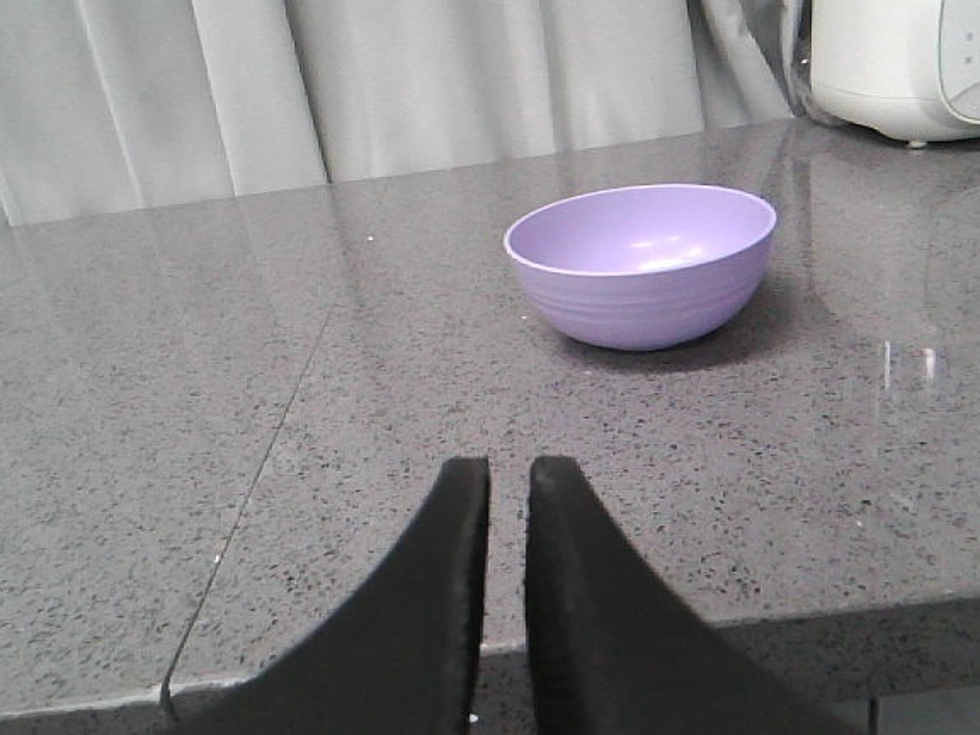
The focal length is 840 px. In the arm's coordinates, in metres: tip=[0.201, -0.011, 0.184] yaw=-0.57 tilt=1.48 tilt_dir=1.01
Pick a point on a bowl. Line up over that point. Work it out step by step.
Bowl: at (623, 296)
Going straight down, the gripper lands at: (510, 518)
Gap right in the image ≈ 0.047 m
Gap up in the image ≈ 0.238 m
Image right, in the arm's axes = (cos(yaw), sin(yaw)) = (cos(-0.57), sin(-0.57)) = (0.842, -0.540)
Image up, in the arm's axes = (-sin(yaw), cos(yaw)) = (0.540, 0.842)
Move = gap right × image right + gap up × image up = 0.047 × (0.842, -0.540) + 0.238 × (0.540, 0.842) = (0.168, 0.175) m
Goal = tip + move = (0.201, -0.011) + (0.168, 0.175) = (0.369, 0.164) m
Distance to move = √(0.168² + 0.175²) = 0.243 m
Lined up before moving (within 0.02 m)? 0.243 ≥ 0.02, so no
